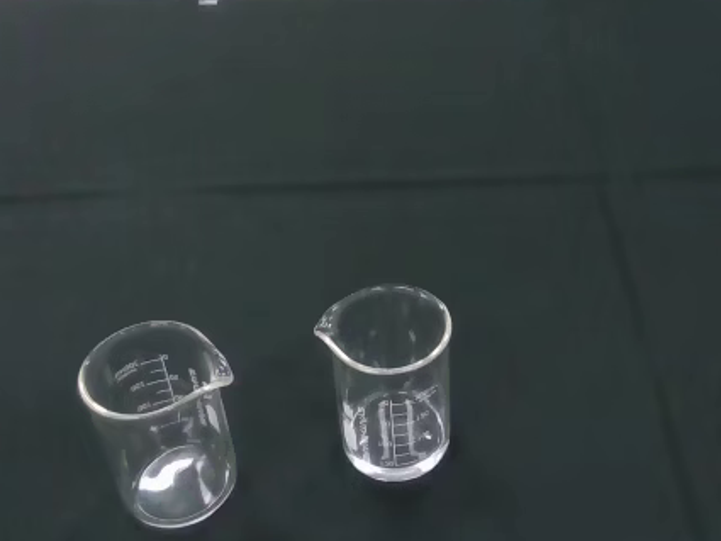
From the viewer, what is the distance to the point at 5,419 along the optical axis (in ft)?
2.142

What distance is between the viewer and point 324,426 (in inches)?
24.85

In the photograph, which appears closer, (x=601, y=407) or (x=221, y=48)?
(x=601, y=407)

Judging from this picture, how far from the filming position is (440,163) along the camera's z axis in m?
0.813

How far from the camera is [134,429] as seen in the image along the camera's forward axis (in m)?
0.533

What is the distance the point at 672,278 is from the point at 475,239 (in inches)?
5.55

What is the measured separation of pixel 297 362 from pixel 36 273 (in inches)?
8.19

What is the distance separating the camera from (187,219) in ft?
2.561

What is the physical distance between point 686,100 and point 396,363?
0.418 metres

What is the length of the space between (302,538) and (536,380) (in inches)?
6.86

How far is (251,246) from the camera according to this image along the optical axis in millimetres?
754

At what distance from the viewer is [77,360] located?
26.93 inches

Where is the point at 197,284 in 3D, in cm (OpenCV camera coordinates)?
(-11.2, 0.9, 73.0)

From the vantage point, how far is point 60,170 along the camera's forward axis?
2.732 feet

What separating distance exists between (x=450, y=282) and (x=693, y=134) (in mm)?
263

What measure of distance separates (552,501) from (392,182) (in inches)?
11.99

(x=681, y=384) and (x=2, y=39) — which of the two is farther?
(x=2, y=39)

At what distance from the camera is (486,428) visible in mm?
622

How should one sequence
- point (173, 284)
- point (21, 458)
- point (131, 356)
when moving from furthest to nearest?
point (173, 284) > point (21, 458) > point (131, 356)

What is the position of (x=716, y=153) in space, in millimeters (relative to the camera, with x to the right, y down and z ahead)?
(282, -93, 803)

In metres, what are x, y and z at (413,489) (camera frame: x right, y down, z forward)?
(0.030, 0.124, 0.594)

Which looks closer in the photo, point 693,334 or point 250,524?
point 250,524

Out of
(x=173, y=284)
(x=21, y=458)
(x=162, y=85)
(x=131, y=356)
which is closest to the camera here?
(x=131, y=356)
